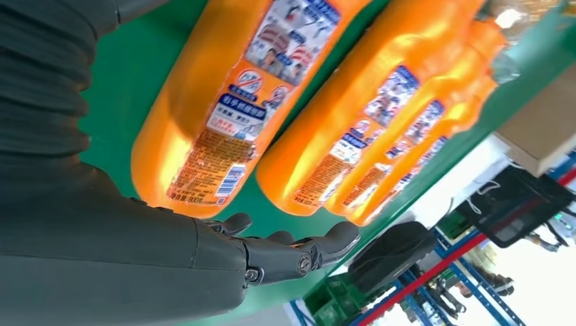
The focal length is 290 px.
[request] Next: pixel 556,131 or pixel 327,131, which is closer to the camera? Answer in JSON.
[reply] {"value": "pixel 327,131"}
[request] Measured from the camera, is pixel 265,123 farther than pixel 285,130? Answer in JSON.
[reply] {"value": false}
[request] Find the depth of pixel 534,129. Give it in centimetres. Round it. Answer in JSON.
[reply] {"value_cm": 65}
